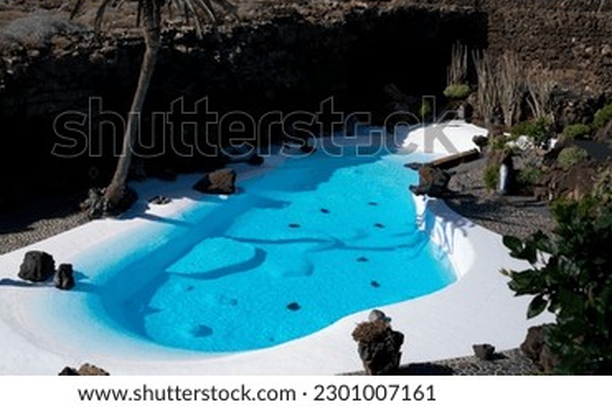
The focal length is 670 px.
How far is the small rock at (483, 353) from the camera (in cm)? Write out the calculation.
Edges: (473, 351), (495, 351)
Actual size: about 31.9 cm
Size in pixels = 495 - 473 = 22 px
Depth = focal length * actual size / size in pixels = 670 * 31.9 / 22 = 971.5 cm
